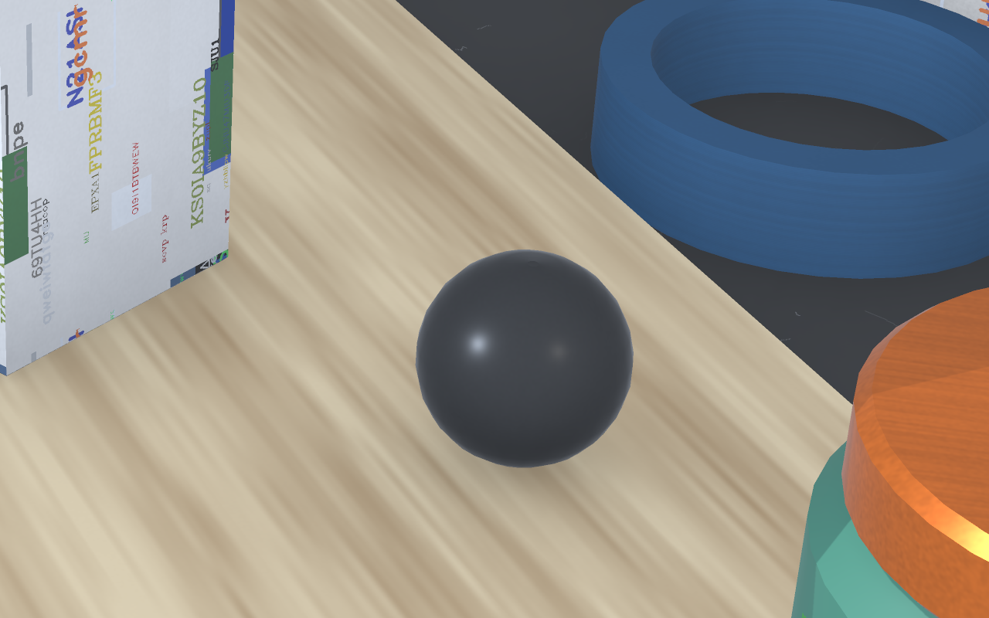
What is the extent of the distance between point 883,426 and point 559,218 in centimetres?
22.4

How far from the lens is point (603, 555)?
450 millimetres

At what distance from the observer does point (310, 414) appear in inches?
18.92

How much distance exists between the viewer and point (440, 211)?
1.802 feet

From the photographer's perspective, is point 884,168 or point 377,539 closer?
point 377,539

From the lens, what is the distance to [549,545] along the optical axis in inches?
17.76

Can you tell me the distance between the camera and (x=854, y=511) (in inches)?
13.22

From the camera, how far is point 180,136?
0.50 meters

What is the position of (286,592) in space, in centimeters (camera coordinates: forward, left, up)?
(43.5, 3.3, -4.5)

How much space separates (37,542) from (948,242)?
212mm

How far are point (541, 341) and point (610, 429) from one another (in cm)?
4.1

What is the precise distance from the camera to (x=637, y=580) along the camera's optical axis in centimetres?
44.4

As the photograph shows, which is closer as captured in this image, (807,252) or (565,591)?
(565,591)

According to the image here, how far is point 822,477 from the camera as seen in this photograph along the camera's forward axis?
0.36m

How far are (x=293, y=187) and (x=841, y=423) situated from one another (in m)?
0.13

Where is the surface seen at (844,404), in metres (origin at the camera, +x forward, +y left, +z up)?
(0.496, -0.064, -0.017)

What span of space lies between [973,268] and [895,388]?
0.23m

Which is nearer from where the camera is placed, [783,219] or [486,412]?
[486,412]

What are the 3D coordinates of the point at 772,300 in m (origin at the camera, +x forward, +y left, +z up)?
(0.548, -0.056, 0.002)

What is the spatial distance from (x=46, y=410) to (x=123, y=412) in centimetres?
1.3

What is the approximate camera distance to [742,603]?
0.44m
